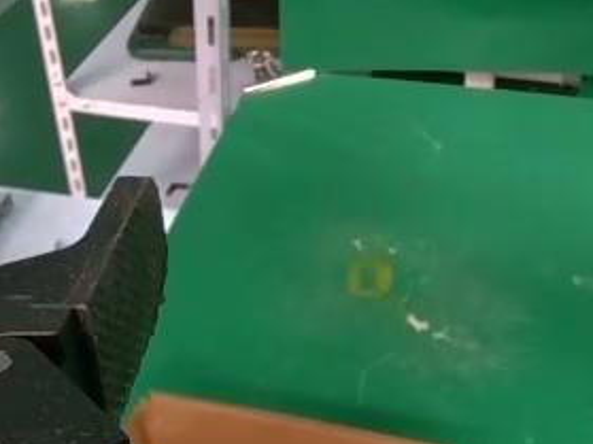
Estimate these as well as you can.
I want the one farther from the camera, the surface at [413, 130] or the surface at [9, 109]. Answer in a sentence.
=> The farther one is the surface at [9, 109].
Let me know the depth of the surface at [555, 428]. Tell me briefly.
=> Close to 0.57 m.
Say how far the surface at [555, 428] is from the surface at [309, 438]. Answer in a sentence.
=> It's about 0.16 m.
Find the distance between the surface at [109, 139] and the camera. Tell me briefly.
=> 2.25 m, roughly.
